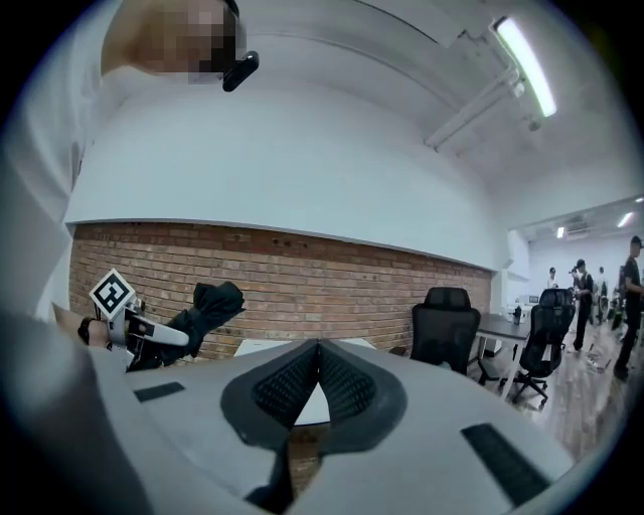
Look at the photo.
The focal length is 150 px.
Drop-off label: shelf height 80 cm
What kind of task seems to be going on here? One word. Manipulation
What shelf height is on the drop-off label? The label gives a shelf height of 80 cm.
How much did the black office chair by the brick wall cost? Can't tell from the photo.
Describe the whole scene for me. A fisheye view looks past a gripper's dark jaws into a bright room with white walls and a brick section. On the left, someone in white has a second gripper device with a square black-and-white marker, next to a bunched dark fabric item. On the right there are black office chairs, a desk, and several people standing in the background.
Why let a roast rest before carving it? Resting lets the juices settle back into the meat so fewer run out when you cut it.
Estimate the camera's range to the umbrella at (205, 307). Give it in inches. 9.9 inches
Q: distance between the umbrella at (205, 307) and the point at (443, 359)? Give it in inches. 52.8 inches
